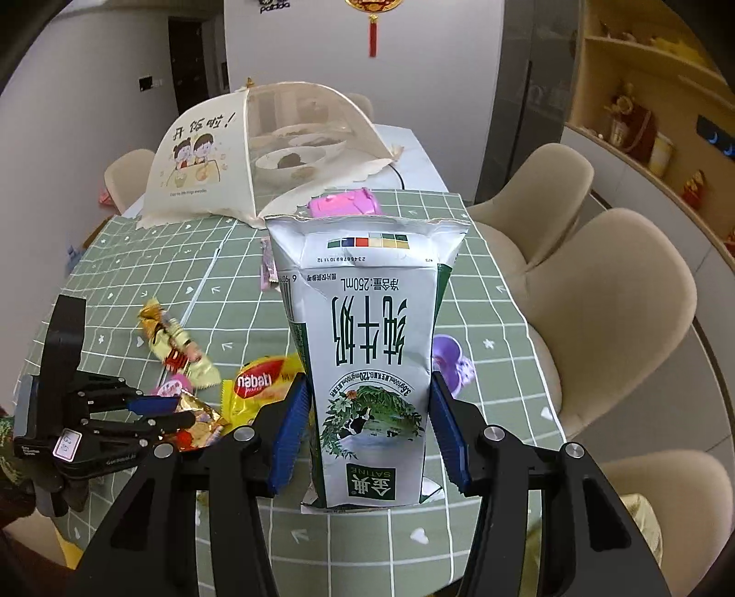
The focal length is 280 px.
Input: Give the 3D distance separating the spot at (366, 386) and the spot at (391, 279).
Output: Looks like 4.3cm.
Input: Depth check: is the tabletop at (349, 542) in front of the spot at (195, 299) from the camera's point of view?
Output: yep
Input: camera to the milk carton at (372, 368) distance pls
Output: Maybe 10.9cm.
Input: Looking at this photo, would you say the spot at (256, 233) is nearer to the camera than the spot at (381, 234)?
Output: nope
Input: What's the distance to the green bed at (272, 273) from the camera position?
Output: This image doesn't seem to have a green bed in it.
